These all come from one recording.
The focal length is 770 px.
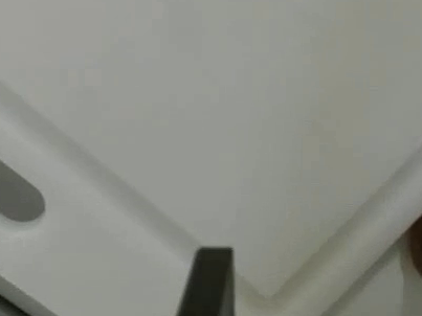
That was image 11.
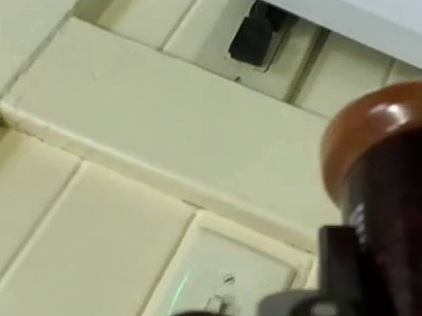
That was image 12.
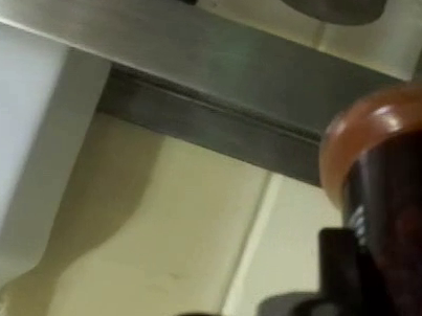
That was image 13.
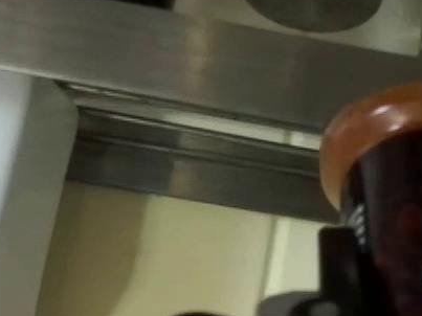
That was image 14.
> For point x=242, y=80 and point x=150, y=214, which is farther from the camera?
Point x=150, y=214 is further away.
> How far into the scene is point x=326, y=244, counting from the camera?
Roughly 15.2 cm.
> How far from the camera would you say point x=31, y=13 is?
Close to 20.3 cm.
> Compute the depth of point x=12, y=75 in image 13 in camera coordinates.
Close to 26.3 cm.
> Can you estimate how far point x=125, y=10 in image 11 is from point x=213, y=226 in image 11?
8.3 cm or so.
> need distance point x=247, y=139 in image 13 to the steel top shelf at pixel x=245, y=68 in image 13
My estimate is 8.0 cm.
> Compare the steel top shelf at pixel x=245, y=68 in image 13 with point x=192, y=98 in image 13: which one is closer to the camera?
The steel top shelf at pixel x=245, y=68 in image 13 is nearer the lens.
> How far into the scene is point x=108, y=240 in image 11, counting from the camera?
28.1 cm, roughly.
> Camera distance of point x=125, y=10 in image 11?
It's 25.8 cm away.
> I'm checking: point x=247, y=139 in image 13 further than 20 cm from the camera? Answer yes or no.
yes
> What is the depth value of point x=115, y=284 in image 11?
Looks like 28.6 cm.
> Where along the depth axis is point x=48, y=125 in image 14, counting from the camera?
Around 23.5 cm.
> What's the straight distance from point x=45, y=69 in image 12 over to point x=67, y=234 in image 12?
roughly 12.6 cm
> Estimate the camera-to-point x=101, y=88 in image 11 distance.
Maybe 26.5 cm.
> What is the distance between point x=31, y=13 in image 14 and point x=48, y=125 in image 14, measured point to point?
It's about 4.2 cm.
